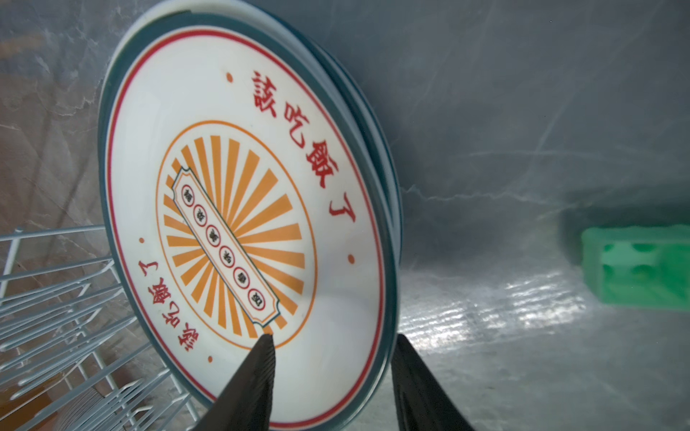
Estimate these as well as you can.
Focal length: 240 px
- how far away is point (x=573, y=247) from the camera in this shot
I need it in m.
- 0.090 m
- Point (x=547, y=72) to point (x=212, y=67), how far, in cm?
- 12.3 cm
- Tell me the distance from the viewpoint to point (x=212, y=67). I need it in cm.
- 9.7 cm
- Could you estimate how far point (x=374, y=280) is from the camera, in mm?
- 83 mm
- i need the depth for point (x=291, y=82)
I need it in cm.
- 8.1 cm
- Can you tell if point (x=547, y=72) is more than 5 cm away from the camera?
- Yes
